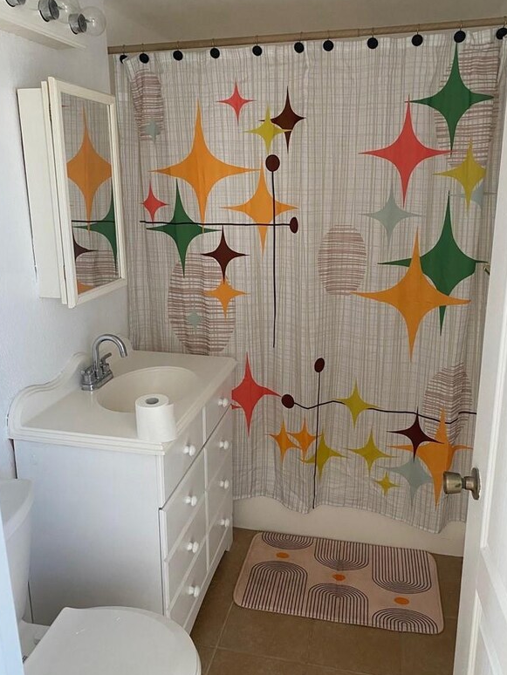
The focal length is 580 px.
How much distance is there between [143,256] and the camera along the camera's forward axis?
8.02 feet

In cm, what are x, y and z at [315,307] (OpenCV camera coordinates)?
(25, -12, 234)

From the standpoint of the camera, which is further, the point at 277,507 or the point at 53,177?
the point at 277,507

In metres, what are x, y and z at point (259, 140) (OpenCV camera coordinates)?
(0.02, -0.75, 2.21)

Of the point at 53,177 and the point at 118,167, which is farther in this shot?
the point at 118,167

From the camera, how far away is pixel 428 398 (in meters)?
2.34

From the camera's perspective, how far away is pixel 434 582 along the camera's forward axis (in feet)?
7.72

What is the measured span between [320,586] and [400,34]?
2.17 m

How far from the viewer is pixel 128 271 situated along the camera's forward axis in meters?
2.46

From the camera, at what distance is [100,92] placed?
208 cm

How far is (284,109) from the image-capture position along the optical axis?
2.17m

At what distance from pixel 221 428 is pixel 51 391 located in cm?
66

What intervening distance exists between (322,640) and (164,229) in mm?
1661

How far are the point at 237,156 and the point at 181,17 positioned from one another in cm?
62

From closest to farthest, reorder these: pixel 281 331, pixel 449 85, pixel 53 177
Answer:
pixel 53 177 < pixel 449 85 < pixel 281 331

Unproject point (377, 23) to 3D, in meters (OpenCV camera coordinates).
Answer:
(0.51, -1.30, 2.38)

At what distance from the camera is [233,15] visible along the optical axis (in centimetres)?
227

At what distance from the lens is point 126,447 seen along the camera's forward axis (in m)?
1.68

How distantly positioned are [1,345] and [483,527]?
1.35 metres

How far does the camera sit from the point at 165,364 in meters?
2.27

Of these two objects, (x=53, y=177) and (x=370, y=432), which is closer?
(x=53, y=177)

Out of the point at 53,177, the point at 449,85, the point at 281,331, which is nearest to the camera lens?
the point at 53,177

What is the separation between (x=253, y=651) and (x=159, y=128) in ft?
6.41
